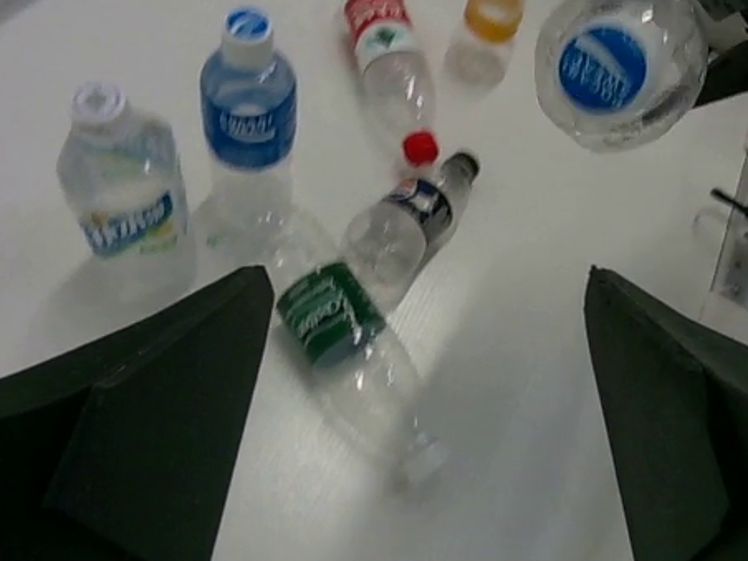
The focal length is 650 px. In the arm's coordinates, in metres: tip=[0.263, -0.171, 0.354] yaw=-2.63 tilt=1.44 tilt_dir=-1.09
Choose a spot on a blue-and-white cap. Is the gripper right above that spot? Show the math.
Blue-and-white cap: pixel (247, 45)
Spot straight below the gripper: (354, 506)
Error right in the picture ≈ -0.086 m
Error up in the picture ≈ 0.221 m
Picture right, in the arm's axes = (cos(yaw), sin(yaw)) = (cos(-2.63), sin(-2.63)) = (-0.872, -0.490)
Picture up, in the arm's axes = (-sin(yaw), cos(yaw)) = (0.490, -0.872)
Move = error right · picture right + error up · picture up = -0.086 · (-0.872, -0.490) + 0.221 · (0.490, -0.872) = (0.183, -0.151) m
Target = tip + move = (0.263, -0.171) + (0.183, -0.151) = (0.446, -0.322) m
Distance to move = √(0.183² + (-0.151)²) = 0.237 m
Lined up (within 0.02 m)? 0.237 ≥ 0.02, so no
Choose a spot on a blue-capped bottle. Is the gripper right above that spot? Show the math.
Blue-capped bottle: pixel (247, 78)
Spot straight below the gripper: (354, 506)
Error right in the picture ≈ -0.088 m
Error up in the picture ≈ 0.219 m
Picture right, in the arm's axes = (cos(yaw), sin(yaw)) = (cos(-2.63), sin(-2.63)) = (-0.872, -0.490)
Picture up, in the arm's axes = (-sin(yaw), cos(yaw)) = (0.490, -0.872)
Move = error right · picture right + error up · picture up = -0.088 · (-0.872, -0.490) + 0.219 · (0.490, -0.872) = (0.184, -0.148) m
Target = tip + move = (0.263, -0.171) + (0.184, -0.148) = (0.447, -0.319) m
Distance to move = √(0.184² + (-0.148)²) = 0.236 m
Lined up (within 0.02 m)? 0.236 ≥ 0.02, so no
